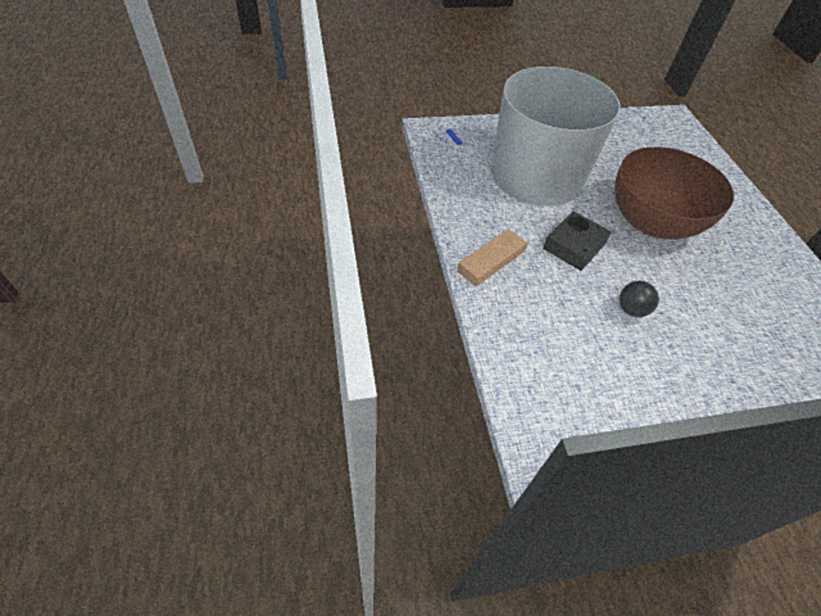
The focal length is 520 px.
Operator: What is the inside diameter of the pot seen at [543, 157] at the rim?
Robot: approximately 9.6 in
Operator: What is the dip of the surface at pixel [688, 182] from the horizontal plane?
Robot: approximately 65°
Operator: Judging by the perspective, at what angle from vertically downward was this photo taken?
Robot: approximately 37°
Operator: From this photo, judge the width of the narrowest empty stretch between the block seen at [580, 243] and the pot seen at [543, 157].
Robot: approximately 2.3 in
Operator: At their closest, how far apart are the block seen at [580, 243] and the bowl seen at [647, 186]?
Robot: approximately 2.1 in
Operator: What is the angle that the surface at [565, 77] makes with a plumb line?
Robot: approximately 1°
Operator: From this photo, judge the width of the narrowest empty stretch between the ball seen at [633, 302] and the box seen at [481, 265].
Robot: approximately 8.3 in
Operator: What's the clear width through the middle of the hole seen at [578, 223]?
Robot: approximately 1.9 in
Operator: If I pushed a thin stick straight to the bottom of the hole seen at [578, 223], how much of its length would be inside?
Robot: approximately 1.1 in
